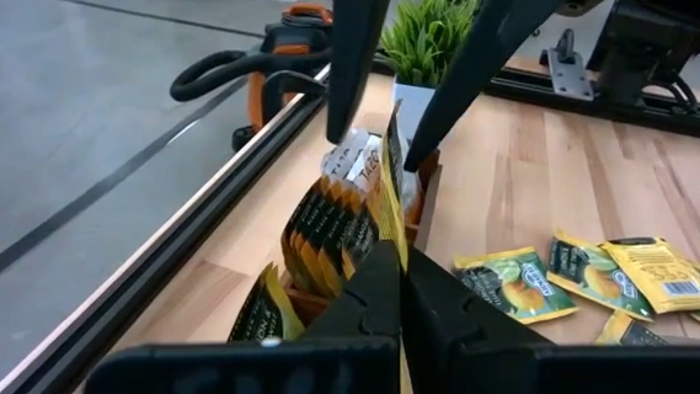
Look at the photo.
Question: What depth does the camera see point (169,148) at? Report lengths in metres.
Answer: 1.847m

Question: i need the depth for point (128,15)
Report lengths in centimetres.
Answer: 315.8cm

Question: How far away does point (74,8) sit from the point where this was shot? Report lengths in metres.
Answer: 3.231m

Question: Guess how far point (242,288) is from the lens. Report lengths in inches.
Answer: 11.3in

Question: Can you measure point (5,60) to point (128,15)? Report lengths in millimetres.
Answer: 1003mm

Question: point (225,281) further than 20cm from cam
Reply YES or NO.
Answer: YES

